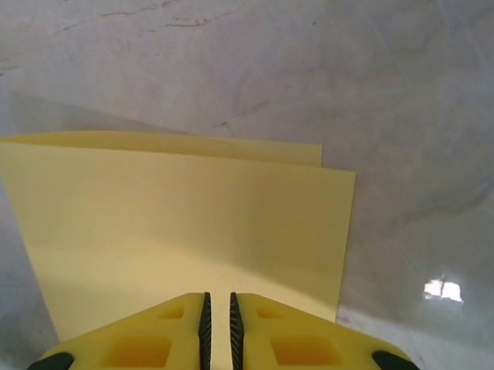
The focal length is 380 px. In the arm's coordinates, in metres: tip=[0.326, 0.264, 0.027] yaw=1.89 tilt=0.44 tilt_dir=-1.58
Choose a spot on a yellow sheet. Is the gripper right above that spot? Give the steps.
Yellow sheet: at (128, 229)
Where the gripper would land: (239, 283)
Gap right in the image ≈ -0.033 m
Gap up in the image ≈ 0.011 m
Image right, in the arm's axes = (cos(yaw), sin(yaw)) = (cos(1.89), sin(1.89)) = (-0.314, 0.949)
Image up, in the arm's axes = (-sin(yaw), cos(yaw)) = (-0.949, -0.314)
Move = gap right · image right + gap up · image up = -0.033 · (-0.314, 0.949) + 0.011 · (-0.949, -0.314) = (0.000, -0.035) m
Target = tip + move = (0.326, 0.264) + (0.000, -0.035) = (0.326, 0.229) m
Length of the move = √(0.000² + (-0.035)²) = 0.035 m
Lined up (within 0.02 m)? 0.035 ≥ 0.02, so no
